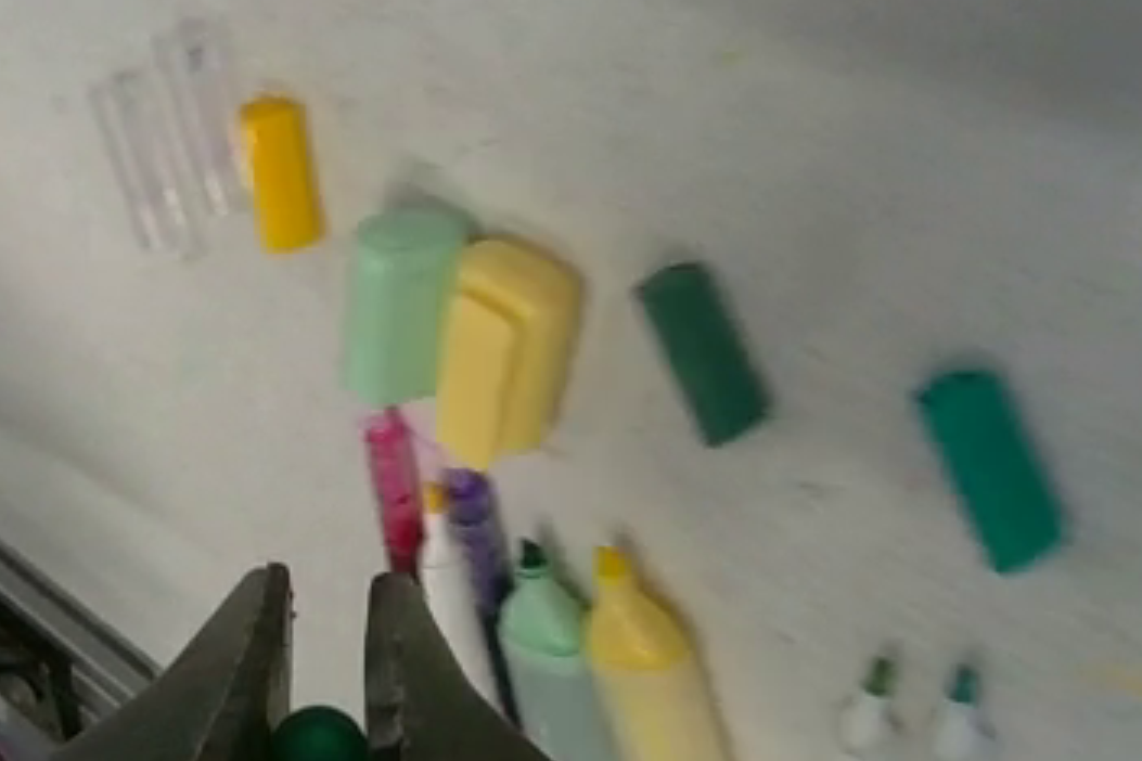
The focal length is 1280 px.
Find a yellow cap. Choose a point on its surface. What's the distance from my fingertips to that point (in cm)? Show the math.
Where the fingertips would meet: pixel (330, 603), depth ≈ 14.9 cm
Yellow cap: pixel (271, 118), depth ≈ 25.3 cm
Forward = object depth - fingertip depth = 25.3 - 14.9 = 10.4 cm
Right of the fingertips ≈ -1.6 cm
Down from the fingertips ≈ -8.5 cm
Distance = sqrt(forward^2 + right^2 + down^2) = sqrt(10.4^2 + (-1.6)^2 + (-8.5)^2) = 13.5 cm
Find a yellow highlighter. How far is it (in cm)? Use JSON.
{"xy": [509, 330], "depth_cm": 22.8}
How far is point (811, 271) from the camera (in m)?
0.20
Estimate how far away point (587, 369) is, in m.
0.24
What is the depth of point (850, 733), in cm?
24.1
